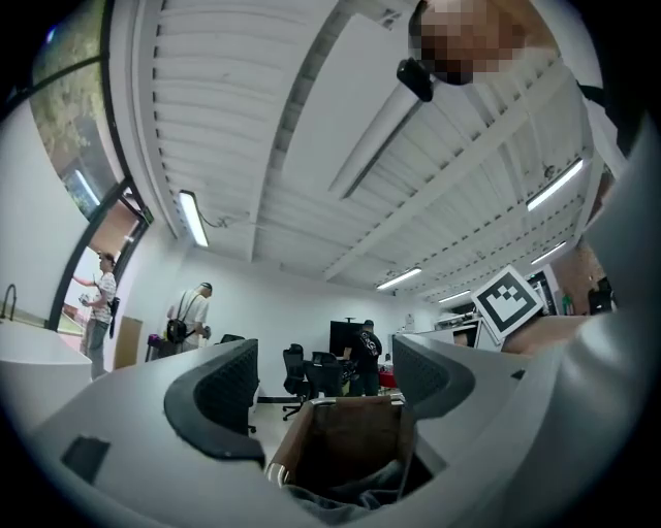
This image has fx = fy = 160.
A string stretched from the spot at pixel column 370, row 265 to the spot at pixel column 297, row 403 would measure 338 cm.
The distance from the camera to the spot at pixel column 463, row 258 comes out to 307 cm.
The spot at pixel column 356, row 245 is at a depth of 285 cm.
Seen from the camera, the spot at pixel column 370, row 265 lies further off than the spot at pixel column 433, row 221 by about 134 cm.
The real-world distance between the spot at pixel column 463, row 258 and the spot at pixel column 356, row 245 is approximately 276 cm.
Looking through the camera, the spot at pixel column 293, row 400 is about 247 cm away.
